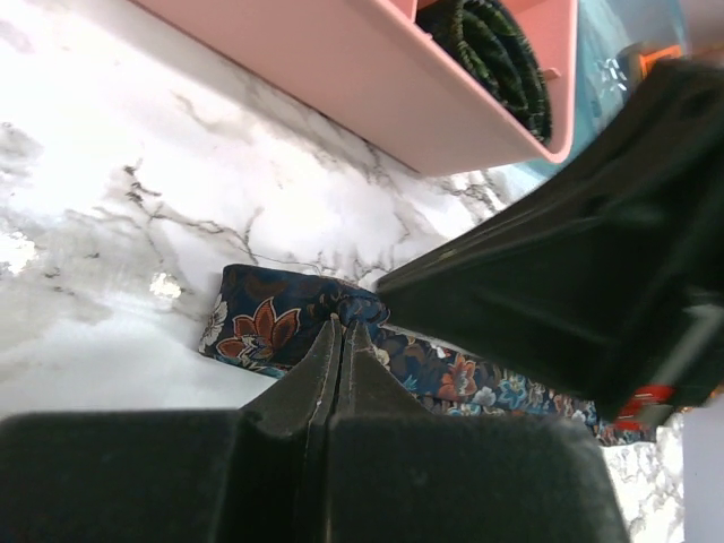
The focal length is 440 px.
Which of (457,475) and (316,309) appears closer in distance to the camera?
(457,475)

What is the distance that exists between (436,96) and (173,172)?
115 mm

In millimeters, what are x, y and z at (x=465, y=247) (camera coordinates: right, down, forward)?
(33, -10, 148)

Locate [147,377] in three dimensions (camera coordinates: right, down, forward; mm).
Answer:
(-82, 38, 167)

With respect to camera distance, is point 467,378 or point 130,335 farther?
point 467,378

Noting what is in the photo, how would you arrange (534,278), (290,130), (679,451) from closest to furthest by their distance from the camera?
(534,278) < (290,130) < (679,451)

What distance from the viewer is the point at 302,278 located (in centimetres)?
16.1

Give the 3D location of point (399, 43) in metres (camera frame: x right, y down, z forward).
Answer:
(0.013, -0.086, 0.162)

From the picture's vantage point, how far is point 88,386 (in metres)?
0.15

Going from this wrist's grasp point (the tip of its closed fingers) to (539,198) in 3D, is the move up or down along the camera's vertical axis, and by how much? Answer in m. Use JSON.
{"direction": "up", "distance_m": 0.044}

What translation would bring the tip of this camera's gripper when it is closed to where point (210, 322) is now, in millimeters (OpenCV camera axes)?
(-55, 0, 27)

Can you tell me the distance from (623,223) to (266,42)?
14.8 centimetres

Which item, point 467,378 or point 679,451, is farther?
point 679,451

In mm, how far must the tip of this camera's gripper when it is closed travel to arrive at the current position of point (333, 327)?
14

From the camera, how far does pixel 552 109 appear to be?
0.815 feet

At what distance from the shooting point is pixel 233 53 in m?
0.19

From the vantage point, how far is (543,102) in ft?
0.80

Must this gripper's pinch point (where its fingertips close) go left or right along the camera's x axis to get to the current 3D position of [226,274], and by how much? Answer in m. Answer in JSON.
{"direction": "left", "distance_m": 0.049}

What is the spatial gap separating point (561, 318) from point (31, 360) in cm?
17.2

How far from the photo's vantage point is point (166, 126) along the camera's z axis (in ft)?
0.58

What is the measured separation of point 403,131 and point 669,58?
4.89 inches

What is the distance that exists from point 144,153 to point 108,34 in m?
0.04

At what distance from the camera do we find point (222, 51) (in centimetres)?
18.9

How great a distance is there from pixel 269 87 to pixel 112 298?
121 mm

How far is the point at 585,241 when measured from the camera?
0.421ft

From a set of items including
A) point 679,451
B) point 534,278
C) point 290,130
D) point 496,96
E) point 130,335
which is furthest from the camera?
point 679,451

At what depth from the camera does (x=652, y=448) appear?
0.59m
